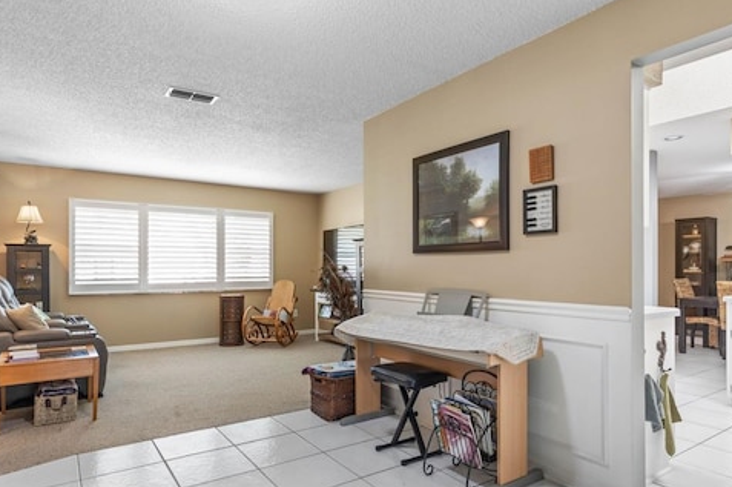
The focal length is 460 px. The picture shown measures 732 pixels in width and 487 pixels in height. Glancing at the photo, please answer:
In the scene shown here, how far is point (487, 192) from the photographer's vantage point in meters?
3.09

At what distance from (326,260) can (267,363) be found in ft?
5.55

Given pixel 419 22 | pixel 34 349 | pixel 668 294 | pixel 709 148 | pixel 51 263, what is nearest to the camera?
pixel 419 22

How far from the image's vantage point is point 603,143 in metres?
2.43

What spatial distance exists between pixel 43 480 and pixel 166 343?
4525 millimetres

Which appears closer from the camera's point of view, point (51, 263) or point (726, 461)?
point (726, 461)

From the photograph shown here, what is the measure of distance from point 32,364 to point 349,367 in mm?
2403

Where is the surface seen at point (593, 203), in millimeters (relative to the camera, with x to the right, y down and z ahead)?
(1209, -209, 2471)

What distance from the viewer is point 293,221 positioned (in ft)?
27.4

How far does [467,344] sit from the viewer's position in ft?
8.20

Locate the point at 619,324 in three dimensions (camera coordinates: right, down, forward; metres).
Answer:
(1.28, 0.41, 2.31)

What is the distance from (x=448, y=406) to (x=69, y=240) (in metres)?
6.00

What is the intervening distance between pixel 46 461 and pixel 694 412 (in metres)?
4.82

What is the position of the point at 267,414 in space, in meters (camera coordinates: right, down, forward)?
(-0.82, 1.43, 3.82)

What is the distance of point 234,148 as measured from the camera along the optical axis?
5.33 meters

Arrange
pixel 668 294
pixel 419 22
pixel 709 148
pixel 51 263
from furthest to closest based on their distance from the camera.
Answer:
pixel 668 294, pixel 51 263, pixel 709 148, pixel 419 22

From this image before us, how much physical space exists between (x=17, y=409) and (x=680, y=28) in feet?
17.5

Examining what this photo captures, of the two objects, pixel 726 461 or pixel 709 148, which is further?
pixel 709 148

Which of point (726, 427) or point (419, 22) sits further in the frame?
point (726, 427)

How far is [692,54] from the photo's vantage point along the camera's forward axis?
8.97 ft

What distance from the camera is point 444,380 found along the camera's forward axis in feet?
9.81

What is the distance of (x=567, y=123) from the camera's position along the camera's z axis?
2615 millimetres

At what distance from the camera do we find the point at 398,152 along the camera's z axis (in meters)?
3.98
